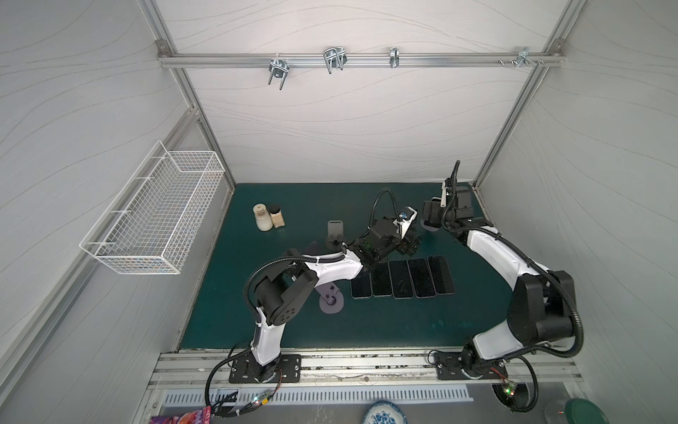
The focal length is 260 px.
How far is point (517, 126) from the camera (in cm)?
100.8
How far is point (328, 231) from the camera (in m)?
0.972
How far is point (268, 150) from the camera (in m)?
1.124
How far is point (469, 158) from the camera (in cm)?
117.5
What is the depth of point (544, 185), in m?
0.873
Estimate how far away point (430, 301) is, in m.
0.885
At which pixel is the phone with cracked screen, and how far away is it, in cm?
(419, 270), 95.3 cm
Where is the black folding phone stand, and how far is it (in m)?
(378, 229), 0.676 m
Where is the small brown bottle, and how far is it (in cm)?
(275, 213), 101.0 cm
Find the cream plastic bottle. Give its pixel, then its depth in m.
(264, 222), 1.053 m
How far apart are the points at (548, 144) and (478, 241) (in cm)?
52.6
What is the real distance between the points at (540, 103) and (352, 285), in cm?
91.2
